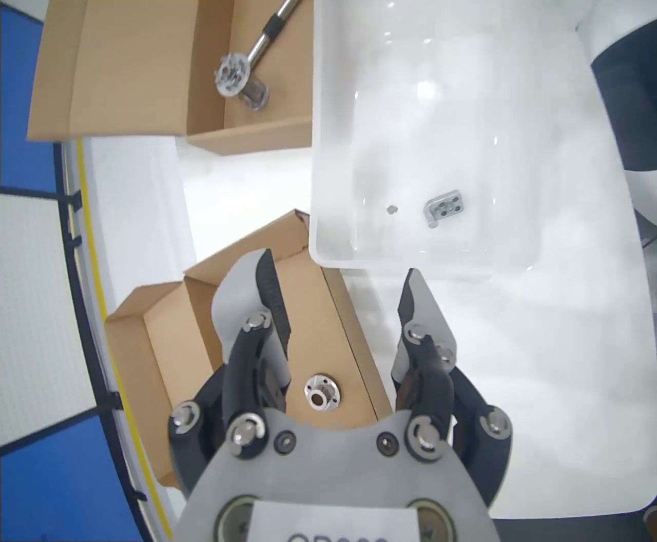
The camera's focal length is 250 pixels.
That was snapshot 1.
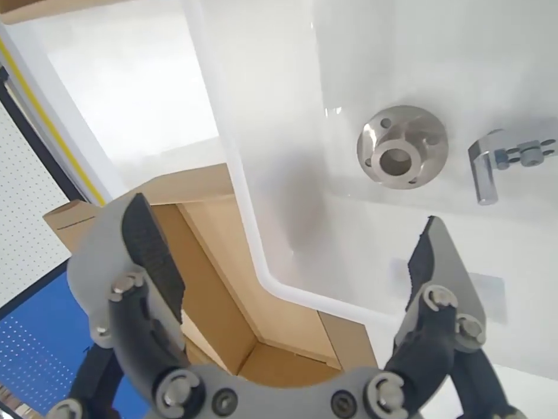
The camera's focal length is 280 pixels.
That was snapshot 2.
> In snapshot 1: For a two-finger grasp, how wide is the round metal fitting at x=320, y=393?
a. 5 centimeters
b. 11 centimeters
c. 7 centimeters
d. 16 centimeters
a
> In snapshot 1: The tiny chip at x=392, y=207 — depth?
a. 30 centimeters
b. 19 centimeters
a
